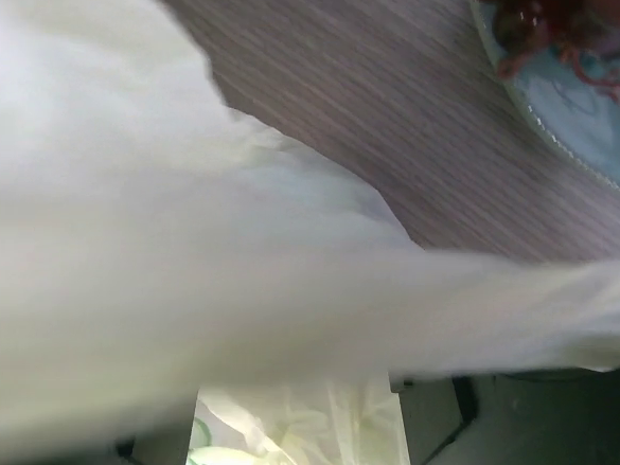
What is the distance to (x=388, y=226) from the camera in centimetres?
19.7

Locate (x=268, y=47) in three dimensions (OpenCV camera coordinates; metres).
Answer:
(-0.020, -0.089, 0.199)

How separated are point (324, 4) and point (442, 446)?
0.176m

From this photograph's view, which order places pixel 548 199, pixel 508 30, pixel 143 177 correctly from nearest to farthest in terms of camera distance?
1. pixel 508 30
2. pixel 548 199
3. pixel 143 177

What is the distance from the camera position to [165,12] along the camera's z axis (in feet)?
0.706

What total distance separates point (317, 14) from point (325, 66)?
0.022 meters

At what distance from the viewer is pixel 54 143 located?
195 millimetres

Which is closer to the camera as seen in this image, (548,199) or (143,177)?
(548,199)

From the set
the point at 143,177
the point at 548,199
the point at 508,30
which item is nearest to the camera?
the point at 508,30

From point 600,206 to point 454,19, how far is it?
0.310ft

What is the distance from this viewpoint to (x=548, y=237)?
17.6 centimetres

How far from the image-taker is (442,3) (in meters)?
0.165

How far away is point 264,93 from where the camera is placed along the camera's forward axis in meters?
0.208

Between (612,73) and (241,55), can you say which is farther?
(241,55)

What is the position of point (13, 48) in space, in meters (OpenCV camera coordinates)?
(-0.143, -0.089, 0.197)

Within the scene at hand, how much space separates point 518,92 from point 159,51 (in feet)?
0.567

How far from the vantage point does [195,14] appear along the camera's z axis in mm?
209

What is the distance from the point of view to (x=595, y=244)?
0.169 m

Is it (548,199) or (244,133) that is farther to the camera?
(244,133)

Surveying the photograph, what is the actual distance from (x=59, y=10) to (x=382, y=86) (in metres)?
0.164

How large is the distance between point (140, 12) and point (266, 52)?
0.241ft

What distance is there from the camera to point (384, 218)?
0.649 ft

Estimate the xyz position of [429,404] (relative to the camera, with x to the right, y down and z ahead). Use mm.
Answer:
(27, 39, 93)
